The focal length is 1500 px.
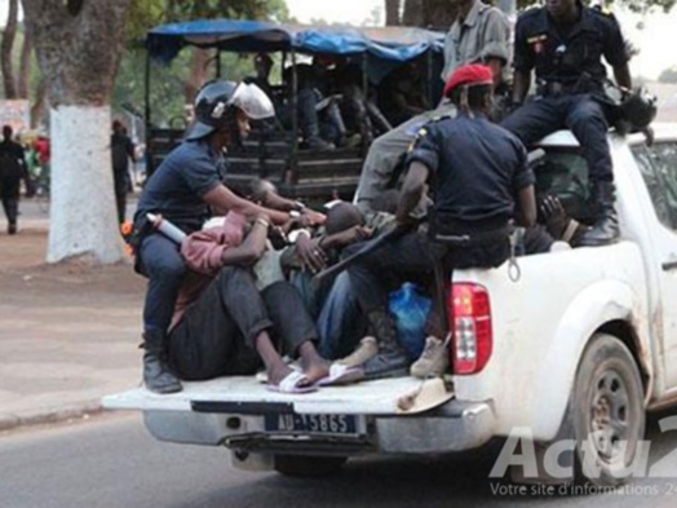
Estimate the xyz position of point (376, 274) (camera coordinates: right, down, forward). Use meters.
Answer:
(0.17, 0.09, 6.81)

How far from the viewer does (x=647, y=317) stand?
7268 mm

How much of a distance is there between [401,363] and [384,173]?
185 cm

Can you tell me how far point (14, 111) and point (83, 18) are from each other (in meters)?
22.9

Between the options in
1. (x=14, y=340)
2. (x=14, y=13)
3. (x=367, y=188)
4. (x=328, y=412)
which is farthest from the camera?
(x=14, y=13)

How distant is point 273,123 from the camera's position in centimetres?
1693

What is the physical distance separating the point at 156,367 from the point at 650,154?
113 inches

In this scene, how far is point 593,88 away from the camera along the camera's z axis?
8.10 meters

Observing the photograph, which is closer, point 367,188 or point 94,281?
point 367,188

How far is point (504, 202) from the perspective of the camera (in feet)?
22.0

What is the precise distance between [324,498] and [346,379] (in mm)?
1051

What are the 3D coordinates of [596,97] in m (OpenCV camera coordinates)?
(1.35, -0.82, 7.85)

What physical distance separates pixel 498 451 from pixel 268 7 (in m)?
20.9

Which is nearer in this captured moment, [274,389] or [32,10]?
[274,389]

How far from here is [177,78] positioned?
75.4 m

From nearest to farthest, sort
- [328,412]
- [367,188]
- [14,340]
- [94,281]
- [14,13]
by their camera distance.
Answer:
[328,412] → [367,188] → [14,340] → [94,281] → [14,13]

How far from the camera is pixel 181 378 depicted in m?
6.94

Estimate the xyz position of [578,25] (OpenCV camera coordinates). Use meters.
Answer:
(1.34, -1.28, 8.40)

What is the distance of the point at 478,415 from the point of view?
6.20m

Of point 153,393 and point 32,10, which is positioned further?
point 32,10

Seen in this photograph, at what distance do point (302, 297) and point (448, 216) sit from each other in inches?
33.5

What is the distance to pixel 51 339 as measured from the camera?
12.8 metres

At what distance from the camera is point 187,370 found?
6.92 m
